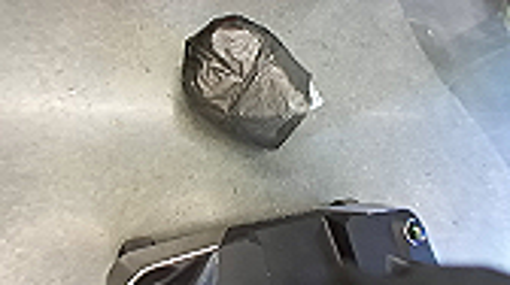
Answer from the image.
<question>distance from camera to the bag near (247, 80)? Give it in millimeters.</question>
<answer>667 millimeters.</answer>
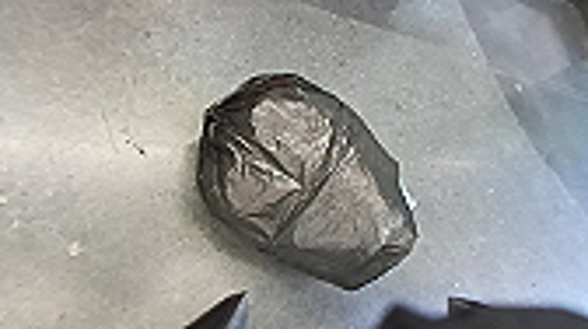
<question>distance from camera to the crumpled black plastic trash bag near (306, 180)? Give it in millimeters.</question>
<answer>448 millimeters.</answer>
